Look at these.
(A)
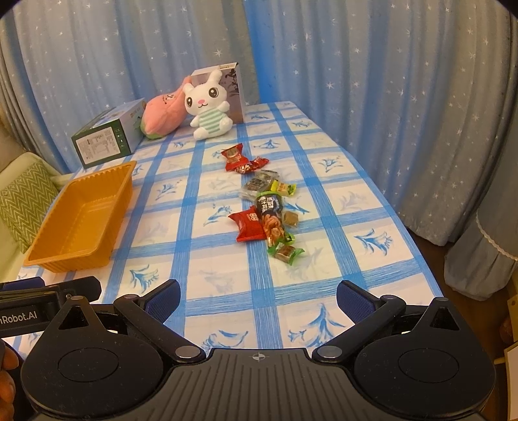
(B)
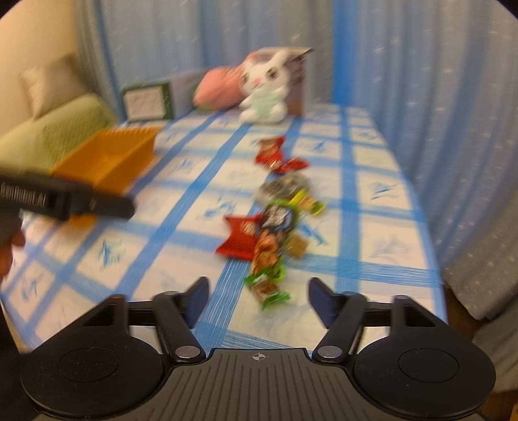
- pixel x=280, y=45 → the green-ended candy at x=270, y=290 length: 31.0 inches.
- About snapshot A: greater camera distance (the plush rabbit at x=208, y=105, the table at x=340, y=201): The plush rabbit.
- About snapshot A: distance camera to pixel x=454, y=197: 36.9 inches.
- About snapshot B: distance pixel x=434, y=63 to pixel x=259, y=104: 22.0 inches.
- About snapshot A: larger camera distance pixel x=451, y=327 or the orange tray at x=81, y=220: The orange tray at x=81, y=220.
